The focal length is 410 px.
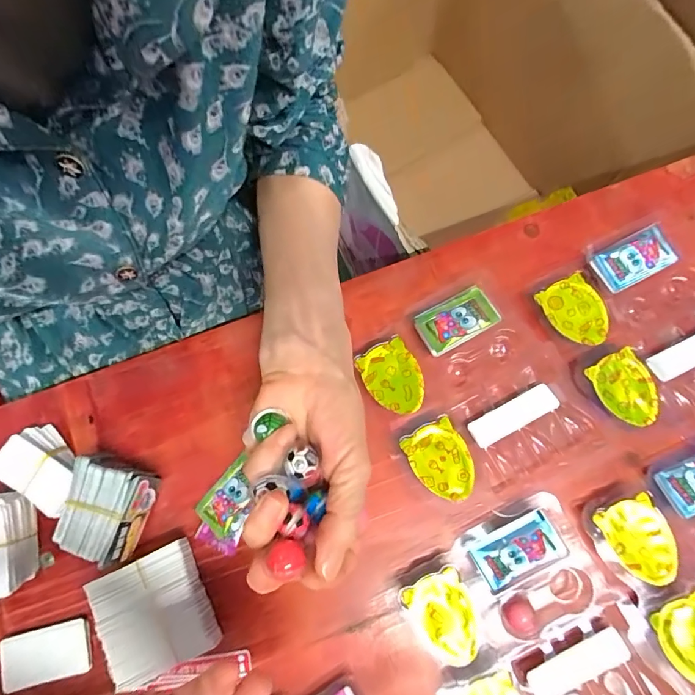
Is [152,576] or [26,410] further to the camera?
[26,410]

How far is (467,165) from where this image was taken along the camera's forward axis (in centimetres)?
83.8

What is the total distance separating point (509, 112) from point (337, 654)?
2.721 ft

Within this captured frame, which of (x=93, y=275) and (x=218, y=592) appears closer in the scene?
(x=93, y=275)

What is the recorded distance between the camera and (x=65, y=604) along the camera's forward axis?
26.9 centimetres

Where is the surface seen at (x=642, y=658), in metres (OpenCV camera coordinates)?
(0.186, 0.197, 0.249)

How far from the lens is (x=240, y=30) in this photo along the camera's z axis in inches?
7.46

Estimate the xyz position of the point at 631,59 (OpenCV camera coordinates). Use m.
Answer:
(0.354, -0.357, 0.527)

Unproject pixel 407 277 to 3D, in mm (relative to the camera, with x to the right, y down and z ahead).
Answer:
(47, -54, 324)

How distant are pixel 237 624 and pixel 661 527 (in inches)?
11.29

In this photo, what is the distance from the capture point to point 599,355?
0.291 meters

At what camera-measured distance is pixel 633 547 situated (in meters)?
0.259

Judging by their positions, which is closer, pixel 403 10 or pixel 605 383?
pixel 605 383

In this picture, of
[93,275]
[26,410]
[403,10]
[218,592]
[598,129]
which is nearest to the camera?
[93,275]

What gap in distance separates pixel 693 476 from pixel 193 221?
14.23 inches

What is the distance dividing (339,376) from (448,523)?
5.54 inches

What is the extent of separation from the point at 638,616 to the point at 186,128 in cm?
38.6

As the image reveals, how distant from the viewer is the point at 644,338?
30.5 cm

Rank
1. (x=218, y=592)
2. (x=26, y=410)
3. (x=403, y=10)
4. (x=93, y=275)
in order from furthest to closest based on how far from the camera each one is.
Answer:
1. (x=403, y=10)
2. (x=26, y=410)
3. (x=218, y=592)
4. (x=93, y=275)

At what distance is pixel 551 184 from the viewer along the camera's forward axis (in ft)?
2.315

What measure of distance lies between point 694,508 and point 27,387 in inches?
20.46

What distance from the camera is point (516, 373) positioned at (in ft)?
0.987

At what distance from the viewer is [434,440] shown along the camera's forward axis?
0.278 meters
